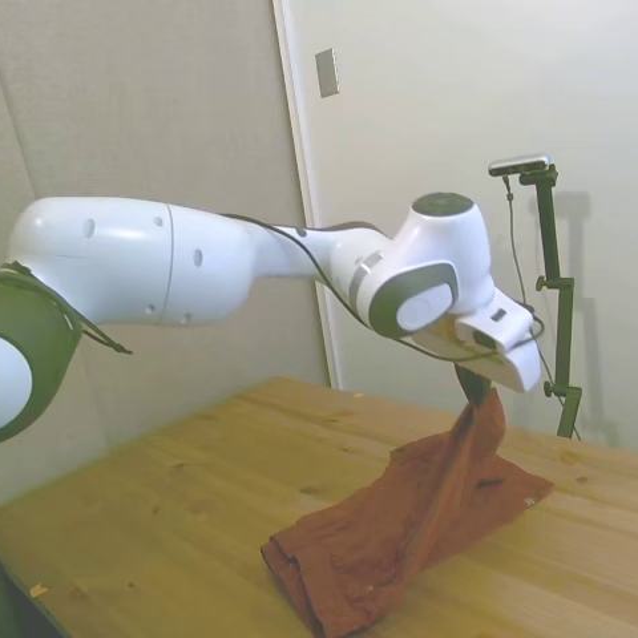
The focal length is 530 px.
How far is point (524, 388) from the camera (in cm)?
64.9
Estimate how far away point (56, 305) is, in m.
0.38
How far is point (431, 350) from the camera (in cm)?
76.0
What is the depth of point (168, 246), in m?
0.43
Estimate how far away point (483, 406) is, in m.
0.77
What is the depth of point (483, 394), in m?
0.75
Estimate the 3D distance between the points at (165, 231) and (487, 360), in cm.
42.4
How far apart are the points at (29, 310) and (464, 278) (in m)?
0.42
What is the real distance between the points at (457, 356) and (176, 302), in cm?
40.8
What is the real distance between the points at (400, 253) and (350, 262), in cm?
6.9
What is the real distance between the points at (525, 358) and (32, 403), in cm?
50.3
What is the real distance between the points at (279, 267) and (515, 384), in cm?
32.4
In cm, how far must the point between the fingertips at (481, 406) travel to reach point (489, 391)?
3.8
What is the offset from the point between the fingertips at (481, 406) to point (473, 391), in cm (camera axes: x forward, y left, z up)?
-2.5, 1.8, 2.5
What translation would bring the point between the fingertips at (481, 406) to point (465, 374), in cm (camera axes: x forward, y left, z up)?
-4.4, 3.3, 5.2
